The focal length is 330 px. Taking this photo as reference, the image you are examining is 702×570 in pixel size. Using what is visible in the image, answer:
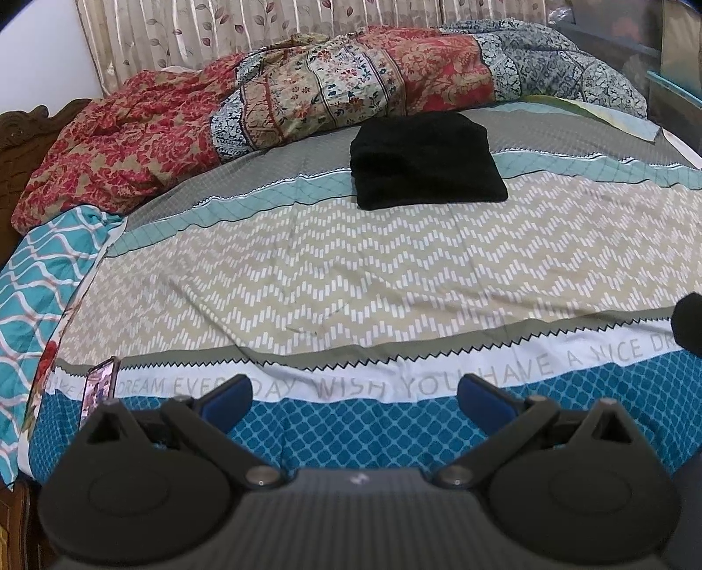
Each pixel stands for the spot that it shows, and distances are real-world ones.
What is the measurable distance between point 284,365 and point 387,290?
122 mm

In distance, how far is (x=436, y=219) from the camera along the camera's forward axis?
1.282 ft

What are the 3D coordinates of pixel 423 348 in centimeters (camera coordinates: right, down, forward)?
(5.5, 4.2, 27.6)

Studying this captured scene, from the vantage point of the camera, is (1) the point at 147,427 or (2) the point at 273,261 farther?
(2) the point at 273,261

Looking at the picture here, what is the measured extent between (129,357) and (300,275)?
244 mm

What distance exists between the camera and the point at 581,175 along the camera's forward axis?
388 mm

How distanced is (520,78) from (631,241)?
518 mm

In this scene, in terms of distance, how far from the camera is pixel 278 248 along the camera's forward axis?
1.325ft

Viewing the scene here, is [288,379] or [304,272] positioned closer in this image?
[288,379]

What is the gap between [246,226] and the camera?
0.46 meters

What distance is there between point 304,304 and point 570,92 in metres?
0.80

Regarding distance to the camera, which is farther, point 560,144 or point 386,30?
point 386,30

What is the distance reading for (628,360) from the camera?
21.3cm

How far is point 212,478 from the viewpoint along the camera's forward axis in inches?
2.13

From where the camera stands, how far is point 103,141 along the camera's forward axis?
24.66 inches

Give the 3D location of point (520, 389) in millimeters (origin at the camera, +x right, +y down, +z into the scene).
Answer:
(128, 70, 230)

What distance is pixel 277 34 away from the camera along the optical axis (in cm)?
88.6

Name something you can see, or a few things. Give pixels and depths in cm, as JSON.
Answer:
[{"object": "phone", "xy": [98, 388], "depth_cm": 30.8}, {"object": "patterned bedsheet", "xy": [351, 272], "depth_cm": 35.0}, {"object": "bunched floral quilt", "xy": [307, 87], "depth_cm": 57.3}]
